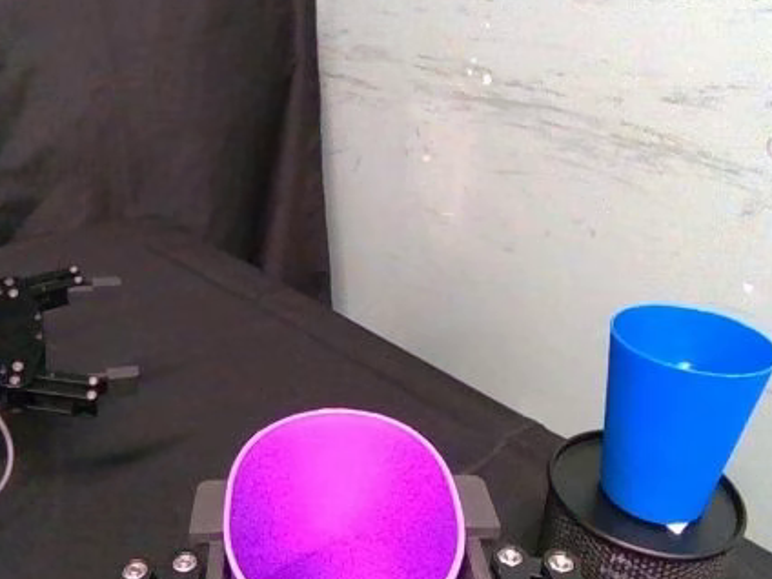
**Question:** Tell me the distance from the viewpoint to the purple cup near (345, 516). Tell me briefly.
**Answer:** The camera is 6.8in from the purple cup near (345, 516).

**Question:** Along its longest axis, how long is the blue cup near (660, 417)? Tell me briefly.
**Answer:** About 3.7in.

**Question:** So how far away from us is the blue cup near (660, 417) in this picture? Tell me briefly.
**Answer:** Around 11.3in.

